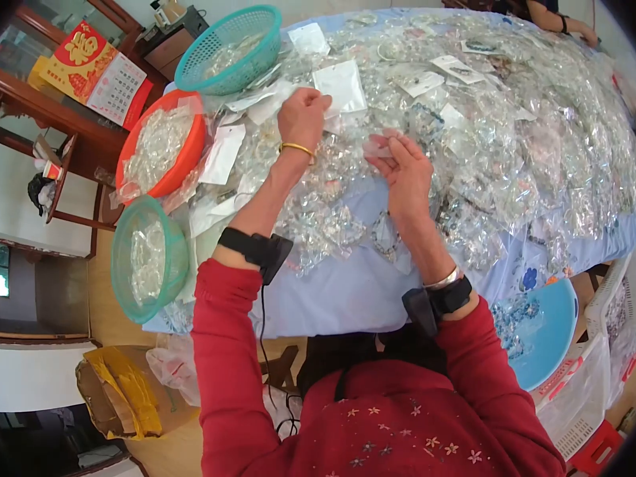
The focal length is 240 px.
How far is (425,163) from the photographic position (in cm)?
28.7

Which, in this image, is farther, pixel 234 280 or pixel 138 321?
pixel 138 321

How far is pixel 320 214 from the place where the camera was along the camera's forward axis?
0.375 metres

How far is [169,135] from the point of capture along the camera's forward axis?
37.0 centimetres

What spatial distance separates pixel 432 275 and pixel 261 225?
8.68 inches

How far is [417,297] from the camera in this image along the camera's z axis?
0.285 metres

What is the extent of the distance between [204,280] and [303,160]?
0.183 metres

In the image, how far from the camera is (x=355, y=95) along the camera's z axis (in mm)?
360

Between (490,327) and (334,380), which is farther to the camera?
(334,380)

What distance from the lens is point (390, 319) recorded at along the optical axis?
34.0 centimetres

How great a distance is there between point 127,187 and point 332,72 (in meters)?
0.506

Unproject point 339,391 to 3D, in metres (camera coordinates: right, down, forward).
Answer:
(0.041, 0.278, 0.380)

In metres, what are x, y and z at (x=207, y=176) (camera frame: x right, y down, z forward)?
(-0.203, -0.115, 0.407)

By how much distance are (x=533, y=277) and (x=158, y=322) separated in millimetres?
749

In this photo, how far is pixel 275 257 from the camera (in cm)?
31.4

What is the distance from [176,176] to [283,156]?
272 mm

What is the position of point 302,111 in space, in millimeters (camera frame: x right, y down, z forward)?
(-19, -163, 283)

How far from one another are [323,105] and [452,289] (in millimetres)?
300

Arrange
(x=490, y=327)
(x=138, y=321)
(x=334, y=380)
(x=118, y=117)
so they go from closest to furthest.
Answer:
(x=490, y=327)
(x=138, y=321)
(x=334, y=380)
(x=118, y=117)

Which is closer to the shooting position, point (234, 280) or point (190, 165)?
point (234, 280)

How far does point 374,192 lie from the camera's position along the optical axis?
374 millimetres

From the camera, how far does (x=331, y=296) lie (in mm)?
367

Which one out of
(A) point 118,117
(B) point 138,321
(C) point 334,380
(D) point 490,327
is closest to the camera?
(D) point 490,327
